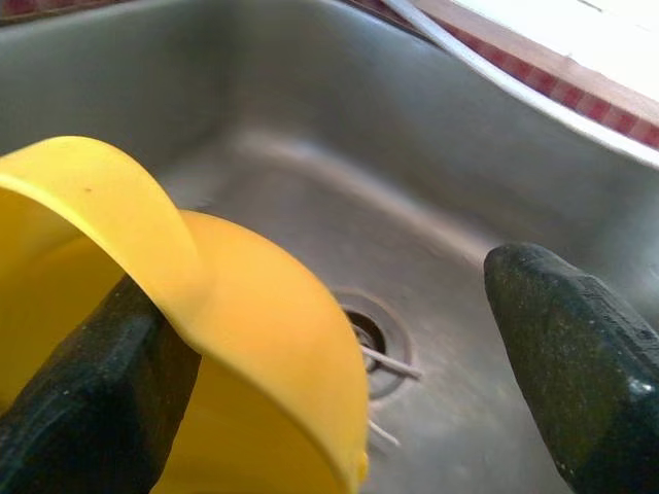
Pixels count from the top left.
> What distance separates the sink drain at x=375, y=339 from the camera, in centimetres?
31 centimetres
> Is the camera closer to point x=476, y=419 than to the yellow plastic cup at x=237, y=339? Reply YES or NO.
NO
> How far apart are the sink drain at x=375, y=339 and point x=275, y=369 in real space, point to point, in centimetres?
25 centimetres
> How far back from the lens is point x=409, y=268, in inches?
14 inches
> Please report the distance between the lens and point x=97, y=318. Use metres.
0.06 metres
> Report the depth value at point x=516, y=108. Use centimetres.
28 centimetres
